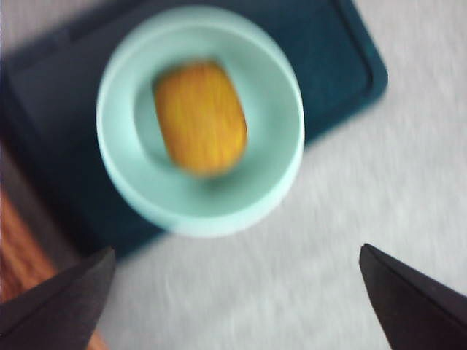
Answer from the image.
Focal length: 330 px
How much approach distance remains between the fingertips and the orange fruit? about 10.2 centimetres
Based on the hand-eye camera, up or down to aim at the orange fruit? up
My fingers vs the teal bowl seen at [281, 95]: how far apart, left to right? 2.7 centimetres right
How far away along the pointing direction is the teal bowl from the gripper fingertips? about 11.7 centimetres
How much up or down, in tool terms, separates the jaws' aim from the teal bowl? 4.4 centimetres up
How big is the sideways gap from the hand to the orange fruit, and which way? 2.5 centimetres left
